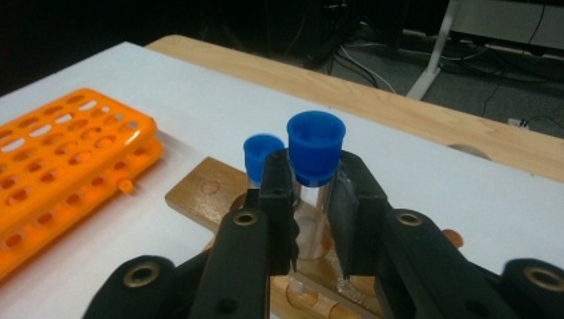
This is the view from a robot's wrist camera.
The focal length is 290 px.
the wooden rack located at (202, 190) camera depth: 6.0 in
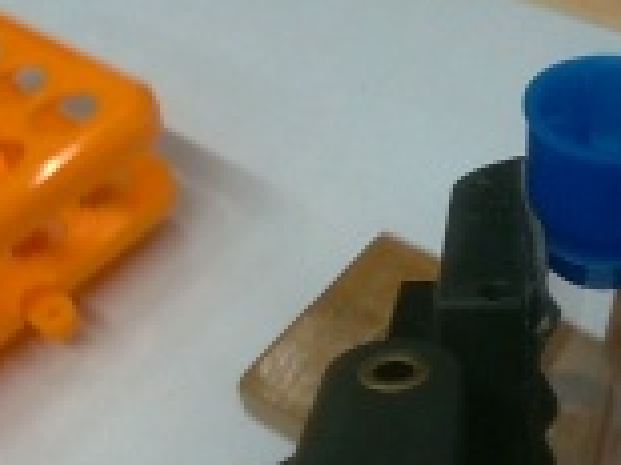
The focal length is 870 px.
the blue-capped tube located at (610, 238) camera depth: 2.7 in
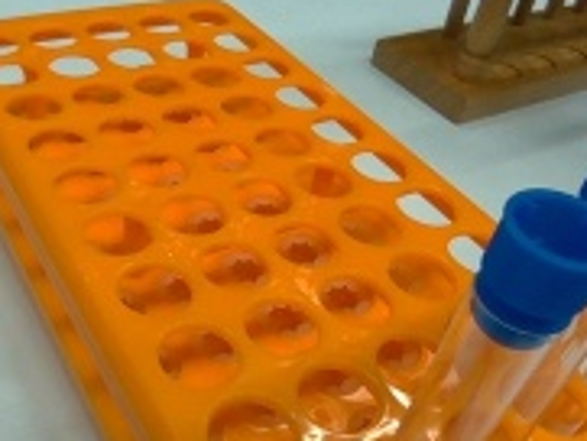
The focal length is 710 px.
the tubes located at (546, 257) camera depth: 3.7 in
